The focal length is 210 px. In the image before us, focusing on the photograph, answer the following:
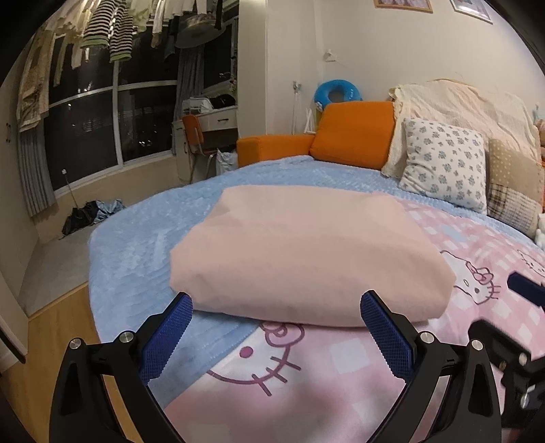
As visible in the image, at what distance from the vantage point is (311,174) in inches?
30.47

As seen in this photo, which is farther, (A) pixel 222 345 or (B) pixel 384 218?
(B) pixel 384 218

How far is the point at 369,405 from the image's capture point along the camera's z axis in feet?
0.405

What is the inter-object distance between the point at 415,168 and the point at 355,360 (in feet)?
2.632

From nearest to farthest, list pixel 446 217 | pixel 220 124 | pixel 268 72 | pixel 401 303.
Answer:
pixel 401 303, pixel 446 217, pixel 268 72, pixel 220 124

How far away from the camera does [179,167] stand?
7.520ft

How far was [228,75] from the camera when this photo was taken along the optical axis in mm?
1835

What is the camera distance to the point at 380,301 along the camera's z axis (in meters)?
0.092

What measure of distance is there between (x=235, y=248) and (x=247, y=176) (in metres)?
0.565

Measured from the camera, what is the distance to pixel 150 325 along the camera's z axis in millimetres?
73

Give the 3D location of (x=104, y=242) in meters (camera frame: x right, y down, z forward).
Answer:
(-0.367, 0.014, 0.343)

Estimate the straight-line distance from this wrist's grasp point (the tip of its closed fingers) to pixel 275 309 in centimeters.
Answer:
6.7

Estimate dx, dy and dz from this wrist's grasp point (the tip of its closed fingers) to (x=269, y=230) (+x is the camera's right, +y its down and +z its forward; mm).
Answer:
(-5, -40, 72)

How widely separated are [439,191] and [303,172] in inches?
21.96

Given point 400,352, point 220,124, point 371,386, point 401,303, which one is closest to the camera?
point 400,352

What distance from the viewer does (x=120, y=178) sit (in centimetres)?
179.4

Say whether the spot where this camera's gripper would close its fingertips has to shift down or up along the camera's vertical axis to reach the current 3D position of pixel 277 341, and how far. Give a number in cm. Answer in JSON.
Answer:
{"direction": "down", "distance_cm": 7.3}

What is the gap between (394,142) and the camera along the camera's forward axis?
2.616 ft

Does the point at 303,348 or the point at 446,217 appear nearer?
the point at 303,348

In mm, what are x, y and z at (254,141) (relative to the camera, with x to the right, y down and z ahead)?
(-89, -409, 854)

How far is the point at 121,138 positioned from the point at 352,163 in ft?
7.849

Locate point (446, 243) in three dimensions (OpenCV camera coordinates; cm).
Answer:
(38.9, 1.8, 35.7)

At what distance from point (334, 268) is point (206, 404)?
167mm

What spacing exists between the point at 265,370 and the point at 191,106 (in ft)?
8.279

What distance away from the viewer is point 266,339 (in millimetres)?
198

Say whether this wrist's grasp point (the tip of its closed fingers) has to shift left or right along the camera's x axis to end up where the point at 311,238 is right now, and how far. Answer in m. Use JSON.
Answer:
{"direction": "right", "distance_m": 0.034}
